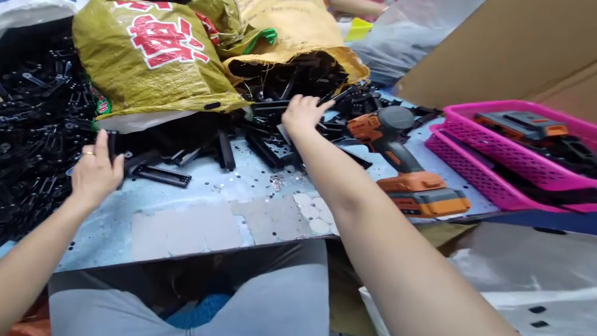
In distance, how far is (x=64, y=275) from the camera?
1.077 feet

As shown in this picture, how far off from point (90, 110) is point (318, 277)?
0.71m

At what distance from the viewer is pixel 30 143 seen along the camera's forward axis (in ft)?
1.07

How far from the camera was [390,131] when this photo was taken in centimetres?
49.9

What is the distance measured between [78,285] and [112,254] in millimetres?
150

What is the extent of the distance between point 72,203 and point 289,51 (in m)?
0.64

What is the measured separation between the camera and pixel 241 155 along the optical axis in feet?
1.84

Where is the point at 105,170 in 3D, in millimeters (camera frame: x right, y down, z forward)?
(-281, 12, 272)

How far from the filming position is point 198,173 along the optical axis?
48.7 cm

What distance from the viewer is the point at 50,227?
0.706ft

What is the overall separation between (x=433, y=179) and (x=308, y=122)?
8.83 inches

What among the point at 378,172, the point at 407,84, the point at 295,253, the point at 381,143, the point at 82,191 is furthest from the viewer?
the point at 407,84

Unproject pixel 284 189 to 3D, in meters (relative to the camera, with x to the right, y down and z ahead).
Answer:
(-0.029, 0.063, 0.538)

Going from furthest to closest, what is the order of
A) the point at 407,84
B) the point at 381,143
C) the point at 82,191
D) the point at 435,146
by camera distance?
the point at 407,84 → the point at 435,146 → the point at 381,143 → the point at 82,191

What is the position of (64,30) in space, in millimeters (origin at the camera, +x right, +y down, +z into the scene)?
(-567, -480, 358)

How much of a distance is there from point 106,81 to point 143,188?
0.32 meters

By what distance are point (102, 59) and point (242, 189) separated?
469mm

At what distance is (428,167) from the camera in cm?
71.8

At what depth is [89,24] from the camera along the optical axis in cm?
27.9

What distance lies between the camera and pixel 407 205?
0.50m

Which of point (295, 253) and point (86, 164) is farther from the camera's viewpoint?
point (295, 253)

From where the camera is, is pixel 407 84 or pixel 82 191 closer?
pixel 82 191

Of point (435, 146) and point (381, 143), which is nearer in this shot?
point (381, 143)
